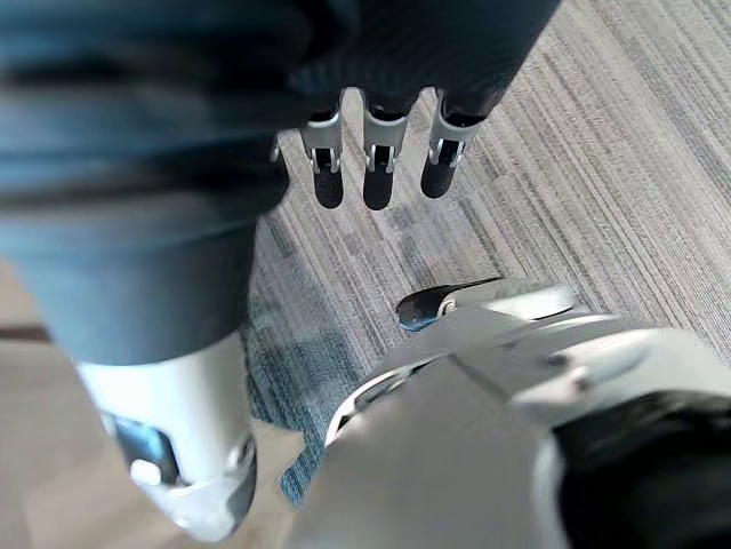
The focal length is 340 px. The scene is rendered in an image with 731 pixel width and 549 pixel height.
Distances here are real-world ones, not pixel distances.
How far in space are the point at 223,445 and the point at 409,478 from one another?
0.267 ft

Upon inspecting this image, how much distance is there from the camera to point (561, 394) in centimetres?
14.5

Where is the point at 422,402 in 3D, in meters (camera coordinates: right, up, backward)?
(0.033, -0.057, -0.173)

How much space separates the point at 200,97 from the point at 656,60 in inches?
34.83

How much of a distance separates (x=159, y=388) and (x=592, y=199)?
737 mm

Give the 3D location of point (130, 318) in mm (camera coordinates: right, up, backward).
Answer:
(-39, -5, -60)

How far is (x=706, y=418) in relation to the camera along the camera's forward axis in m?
0.117

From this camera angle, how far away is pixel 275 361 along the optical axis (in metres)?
0.718

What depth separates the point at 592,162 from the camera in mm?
618

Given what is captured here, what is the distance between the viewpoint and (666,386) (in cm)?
13.9

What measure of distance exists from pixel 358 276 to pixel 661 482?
60.0 cm

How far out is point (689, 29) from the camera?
603 millimetres

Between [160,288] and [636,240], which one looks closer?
[160,288]

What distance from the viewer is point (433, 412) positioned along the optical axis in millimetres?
162

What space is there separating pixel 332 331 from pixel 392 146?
561 mm

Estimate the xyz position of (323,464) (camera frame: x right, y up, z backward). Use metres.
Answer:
(-0.016, -0.087, -0.169)

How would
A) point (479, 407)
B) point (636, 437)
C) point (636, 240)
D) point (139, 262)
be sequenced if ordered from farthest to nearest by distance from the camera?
point (636, 240) → point (479, 407) → point (636, 437) → point (139, 262)

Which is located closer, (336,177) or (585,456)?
(585,456)

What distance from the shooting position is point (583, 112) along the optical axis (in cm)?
62.4

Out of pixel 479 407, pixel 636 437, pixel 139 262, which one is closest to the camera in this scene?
pixel 139 262

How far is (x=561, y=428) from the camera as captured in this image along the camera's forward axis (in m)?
0.132

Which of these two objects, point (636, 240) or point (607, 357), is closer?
point (607, 357)

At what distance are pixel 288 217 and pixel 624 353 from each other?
65.0 cm
